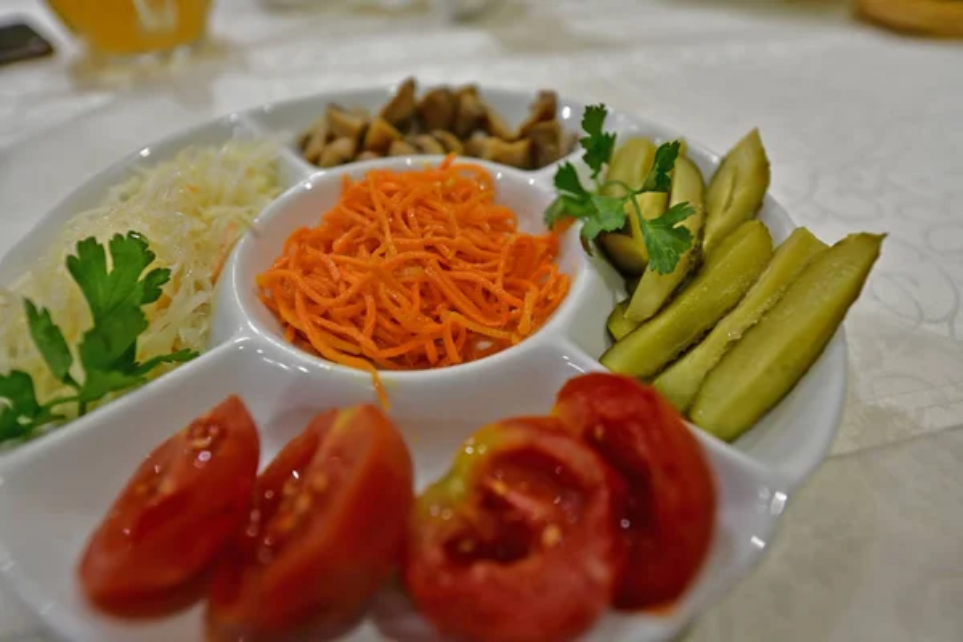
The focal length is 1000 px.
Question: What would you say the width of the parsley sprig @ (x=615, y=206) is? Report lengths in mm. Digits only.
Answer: 49

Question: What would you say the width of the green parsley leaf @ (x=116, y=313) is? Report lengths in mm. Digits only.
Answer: 46

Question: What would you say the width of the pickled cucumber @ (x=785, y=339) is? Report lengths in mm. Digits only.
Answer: 20

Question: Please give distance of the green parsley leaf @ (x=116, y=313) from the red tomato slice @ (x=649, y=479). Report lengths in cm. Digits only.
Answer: 16.2

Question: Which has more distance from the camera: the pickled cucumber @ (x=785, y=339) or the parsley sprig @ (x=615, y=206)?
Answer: parsley sprig

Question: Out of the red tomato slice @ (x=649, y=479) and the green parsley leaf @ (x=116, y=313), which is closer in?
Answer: red tomato slice

